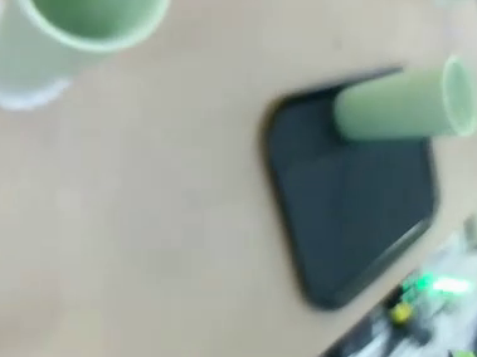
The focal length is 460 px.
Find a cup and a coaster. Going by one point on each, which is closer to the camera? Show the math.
Cup: pixel (417, 102), depth ≈ 46.8 cm
Coaster: pixel (359, 201), depth ≈ 59.6 cm
Comparison: 46.8 < 59.6
Answer: cup
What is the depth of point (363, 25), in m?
0.61
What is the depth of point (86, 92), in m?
0.35
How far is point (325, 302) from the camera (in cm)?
54.9
